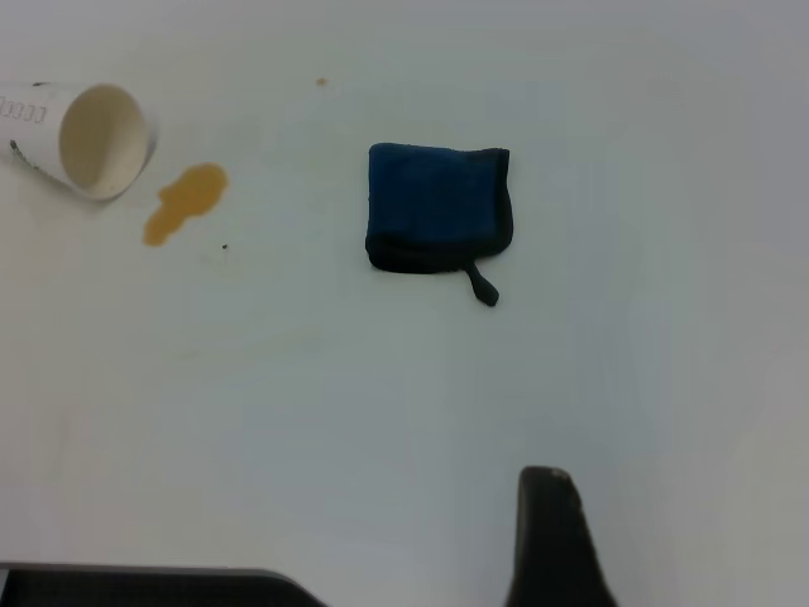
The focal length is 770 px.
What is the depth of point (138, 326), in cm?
56.1
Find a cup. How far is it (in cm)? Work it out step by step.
Location: (82, 133)
Endpoints: (73, 187), (75, 84)
Apparent span = √((75 - 73)² + (187 - 84)²) = 103 px
Real span ≈ 7.5 cm
Depth = focal length × real span / apparent span = 770 × 7.5 / 103 = 56.1 cm
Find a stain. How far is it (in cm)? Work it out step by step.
Location: (195, 192)
Endpoints: (143, 234), (223, 170)
Apparent span = √((223 - 143)² + (234 - 170)²) = 102 px
Real span ≈ 8.4 cm
Depth = focal length × real span / apparent span = 770 × 8.4 / 102 = 63.4 cm
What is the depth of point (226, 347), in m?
0.547
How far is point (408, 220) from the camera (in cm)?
57.7
